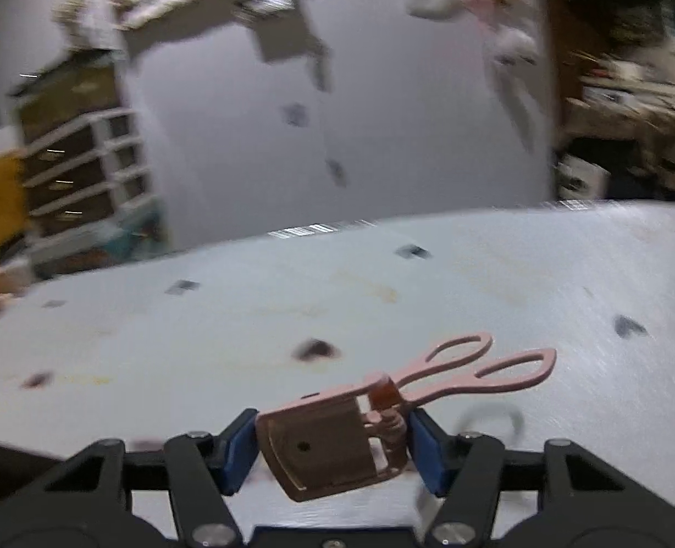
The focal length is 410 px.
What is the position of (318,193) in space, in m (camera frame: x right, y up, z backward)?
(-0.051, 0.217, -1.086)

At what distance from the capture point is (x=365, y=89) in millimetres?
954

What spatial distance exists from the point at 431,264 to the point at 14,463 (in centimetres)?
35.9

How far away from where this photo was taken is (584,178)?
87.1 centimetres

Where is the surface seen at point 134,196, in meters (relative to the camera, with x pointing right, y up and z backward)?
(-0.562, 0.227, -1.030)

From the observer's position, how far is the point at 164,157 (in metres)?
1.091

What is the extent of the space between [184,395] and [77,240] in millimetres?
852

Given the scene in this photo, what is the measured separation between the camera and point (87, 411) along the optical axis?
10.34 inches

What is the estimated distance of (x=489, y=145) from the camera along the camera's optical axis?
96.5 cm

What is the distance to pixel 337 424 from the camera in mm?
116

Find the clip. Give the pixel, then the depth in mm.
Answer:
[346, 443], 115 mm

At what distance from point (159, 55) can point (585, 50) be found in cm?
297.7

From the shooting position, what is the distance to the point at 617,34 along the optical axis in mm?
2185

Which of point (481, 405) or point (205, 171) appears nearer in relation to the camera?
point (481, 405)

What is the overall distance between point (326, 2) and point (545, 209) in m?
0.770

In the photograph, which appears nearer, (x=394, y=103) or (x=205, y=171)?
(x=394, y=103)

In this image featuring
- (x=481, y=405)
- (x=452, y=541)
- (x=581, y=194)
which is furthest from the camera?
(x=581, y=194)

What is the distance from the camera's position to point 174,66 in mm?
965
